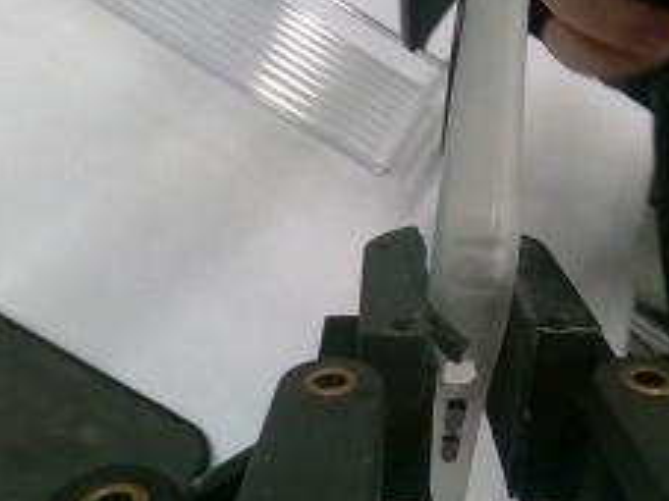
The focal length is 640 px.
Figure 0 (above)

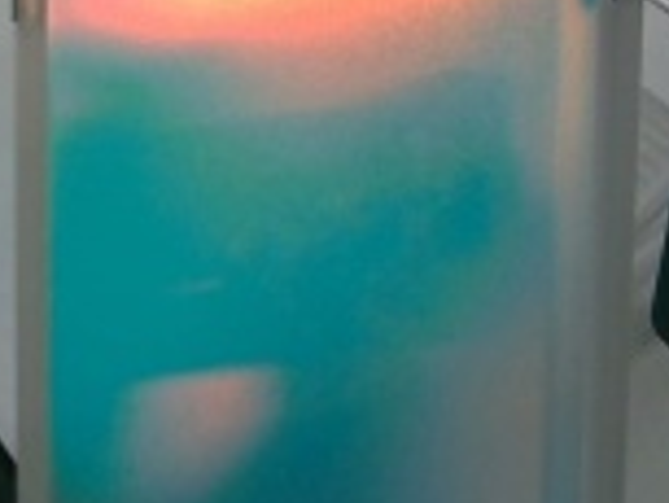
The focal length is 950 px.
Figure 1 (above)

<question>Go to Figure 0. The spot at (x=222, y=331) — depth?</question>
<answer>Approximately 248 mm.</answer>
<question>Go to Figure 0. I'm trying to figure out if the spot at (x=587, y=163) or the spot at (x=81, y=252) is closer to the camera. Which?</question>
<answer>The spot at (x=81, y=252).</answer>
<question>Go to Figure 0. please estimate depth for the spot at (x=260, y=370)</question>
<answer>Approximately 244 mm.</answer>
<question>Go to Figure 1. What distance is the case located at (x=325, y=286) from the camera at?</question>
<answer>Approximately 117 mm.</answer>
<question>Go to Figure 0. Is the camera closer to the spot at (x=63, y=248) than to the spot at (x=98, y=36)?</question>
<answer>Yes.</answer>
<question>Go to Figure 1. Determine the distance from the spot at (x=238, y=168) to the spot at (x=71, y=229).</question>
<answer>Approximately 21 mm.</answer>
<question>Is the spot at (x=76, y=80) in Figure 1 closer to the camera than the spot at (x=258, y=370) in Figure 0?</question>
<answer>Yes.</answer>
